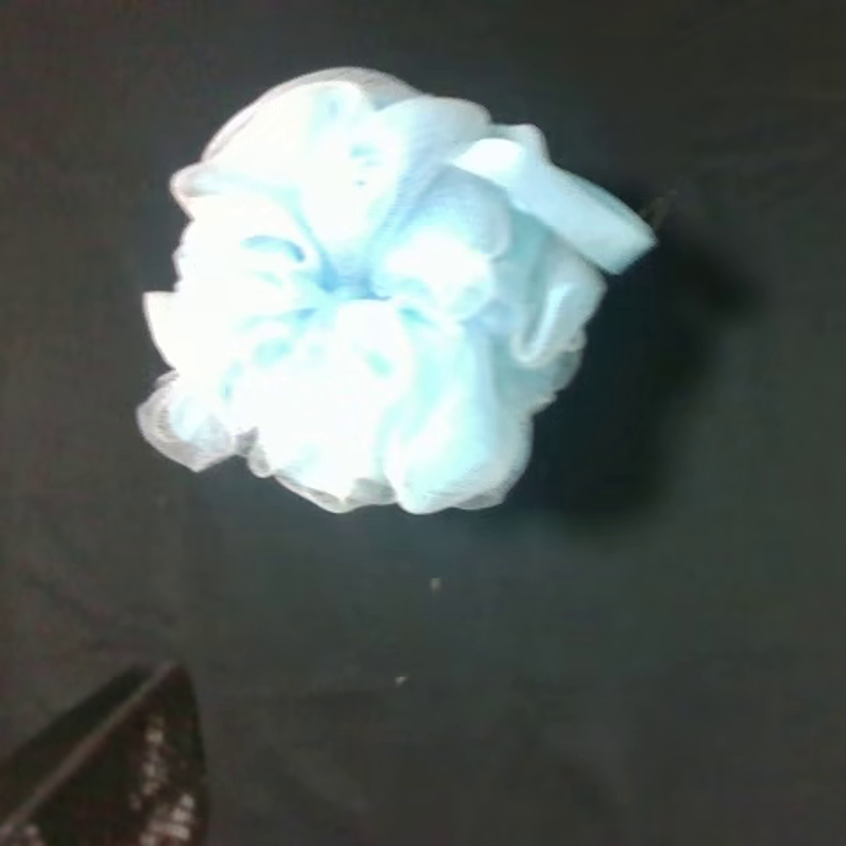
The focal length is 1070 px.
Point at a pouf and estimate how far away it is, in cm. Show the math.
Pixel: (379, 291)
Endpoints: (315, 502), (450, 99)
Size in the image = sqrt((450 - 315)**2 + (502 - 99)**2) = 425 px
True size ~ 13.8 cm
Depth = focal length * true size / size in the image = 1070 * 13.8 / 425 = 34.7 cm
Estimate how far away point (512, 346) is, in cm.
33.5
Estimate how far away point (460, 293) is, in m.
0.320
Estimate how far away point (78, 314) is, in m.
0.430
